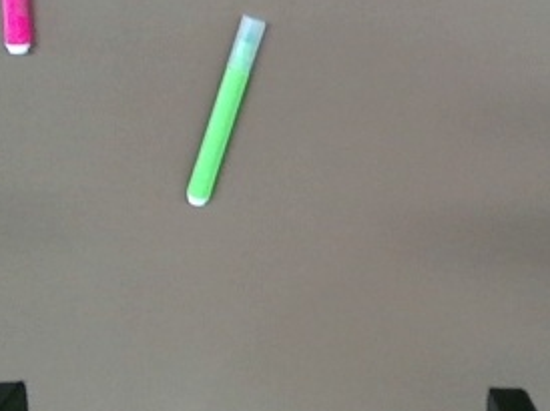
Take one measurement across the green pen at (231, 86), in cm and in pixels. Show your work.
True span: about 13.4 cm
Endpoints: (194, 205), (254, 18)
Span in pixels = sqrt((254 - 194)^2 + (205 - 18)^2) = 196 px
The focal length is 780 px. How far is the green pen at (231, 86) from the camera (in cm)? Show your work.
Depth = focal length * true span / span in pixels = 780 * 13.4 / 196 = 53.3 cm
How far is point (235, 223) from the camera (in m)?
0.54
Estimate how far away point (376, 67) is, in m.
0.51
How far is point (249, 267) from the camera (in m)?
0.55
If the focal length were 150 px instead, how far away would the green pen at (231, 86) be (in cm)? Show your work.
Depth = focal length * true span / span in pixels = 150 * 13.4 / 196 = 10.3 cm
